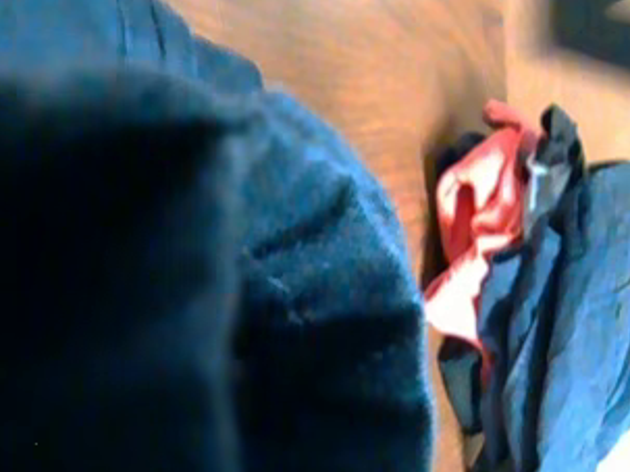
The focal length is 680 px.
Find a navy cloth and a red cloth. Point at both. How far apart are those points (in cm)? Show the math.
Navy cloth: pixel (570, 389), depth: about 48.4 cm
Red cloth: pixel (483, 181), depth: about 49.0 cm
Gap across the image: about 16.3 cm
Depth gap = 49.0 - 48.4 = 0.6 cm
Distance = sqrt(gap across the image^2 + depth gap^2) = sqrt(16.3^2 + 0.6^2) = 16.3 cm
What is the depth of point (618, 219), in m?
0.513
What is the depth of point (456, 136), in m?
0.568
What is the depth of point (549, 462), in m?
0.494
